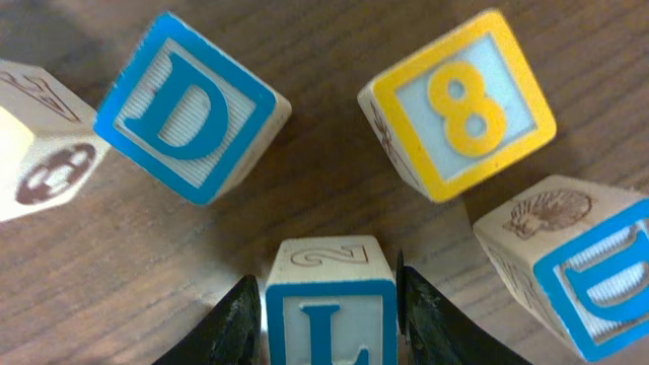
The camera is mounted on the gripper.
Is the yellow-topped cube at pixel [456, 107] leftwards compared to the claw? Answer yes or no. No
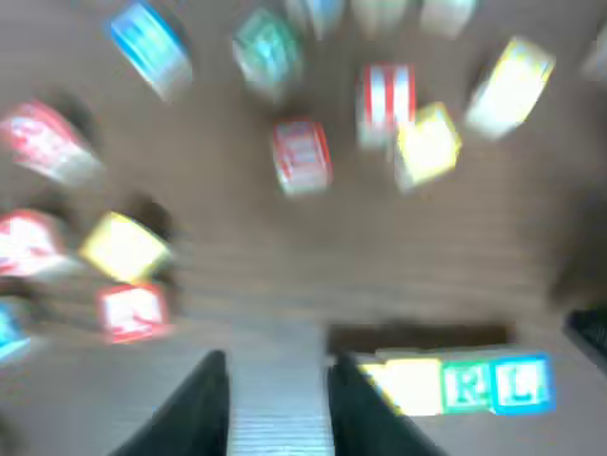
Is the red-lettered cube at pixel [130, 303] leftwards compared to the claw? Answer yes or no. Yes
